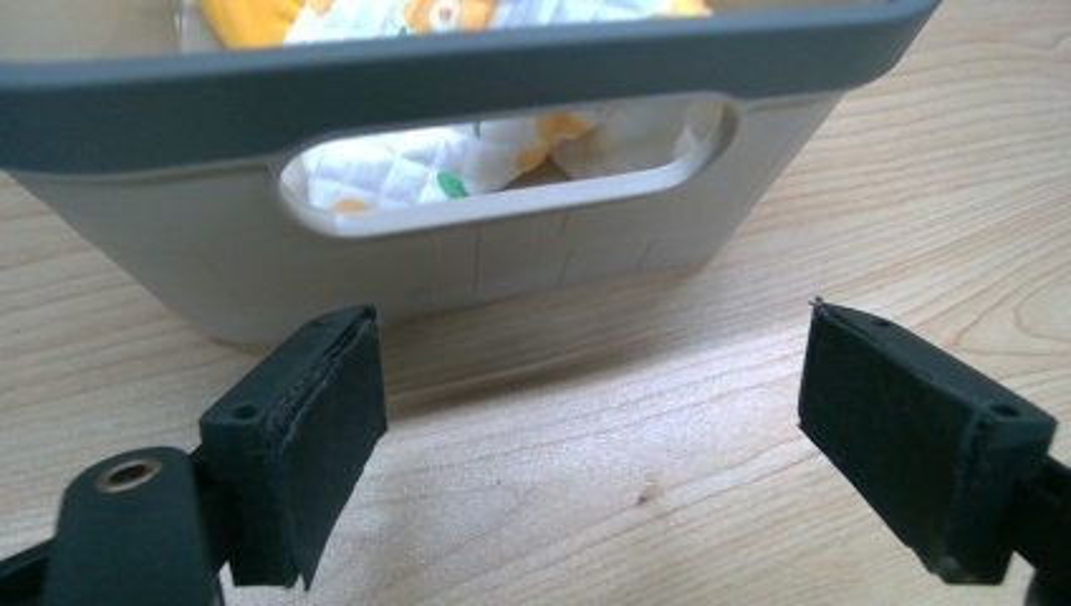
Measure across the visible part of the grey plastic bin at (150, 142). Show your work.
Real size ≈ 14.8 cm
Edge pixels: (38, 194), (794, 156)
Apparent size = √((794 − 38)² + (194 − 156)²) = 757 px
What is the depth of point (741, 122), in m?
0.108
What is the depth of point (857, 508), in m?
0.143
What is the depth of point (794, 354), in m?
0.165
